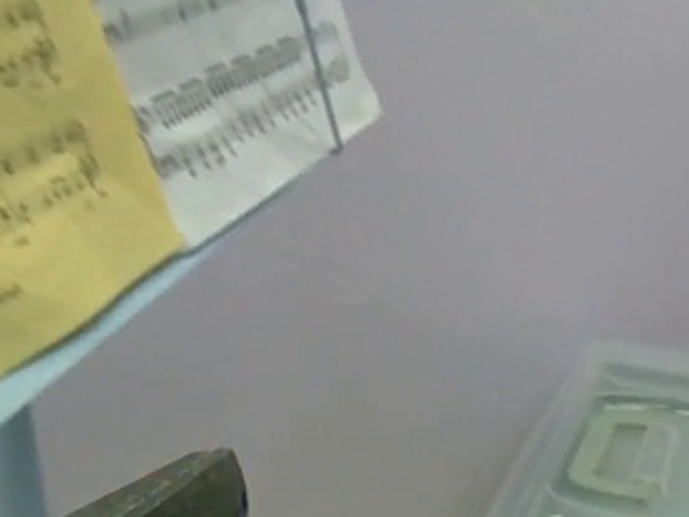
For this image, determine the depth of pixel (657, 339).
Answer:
98.8 cm
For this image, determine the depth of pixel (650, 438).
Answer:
75.3 cm
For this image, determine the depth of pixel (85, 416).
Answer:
78.7 cm
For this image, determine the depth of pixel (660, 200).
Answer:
94.1 cm
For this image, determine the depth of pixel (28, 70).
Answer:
38.3 cm
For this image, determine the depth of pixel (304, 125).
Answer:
52.9 cm
